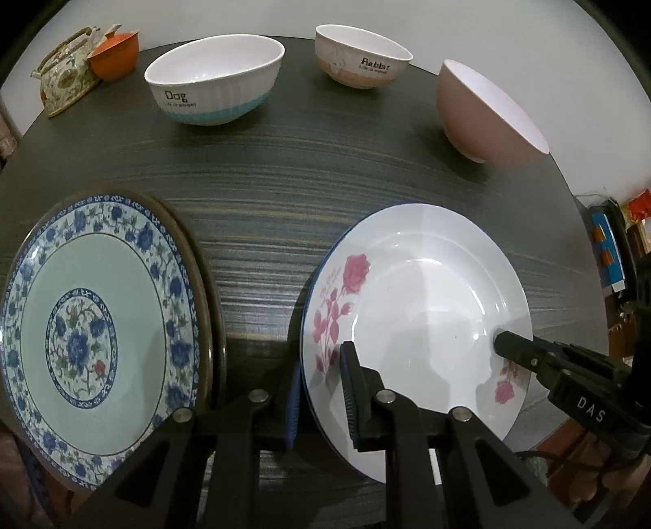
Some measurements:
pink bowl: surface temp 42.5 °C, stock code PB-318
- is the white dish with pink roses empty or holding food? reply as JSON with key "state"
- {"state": "empty"}
- Based on this photo, what's the distance between the Dog bowl at <216, 79> and the rose plate at <419, 293> (centimeters)?
- 18.6 cm.
- I'm wondering how far point <266, 240> is from point <458, 254>. [centimeters]
- 12.6 cm.
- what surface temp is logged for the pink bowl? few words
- 42.5 °C
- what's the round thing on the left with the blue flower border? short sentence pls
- It's a plate.
- In the actual world, the dark desk at <285, 171> is how far from the pink bowl at <484, 110> (centimeters)?
- 17.8 cm.
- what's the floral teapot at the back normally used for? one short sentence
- It's used for brewing and pouring tea.
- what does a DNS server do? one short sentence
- It translates domain names into IP addresses.
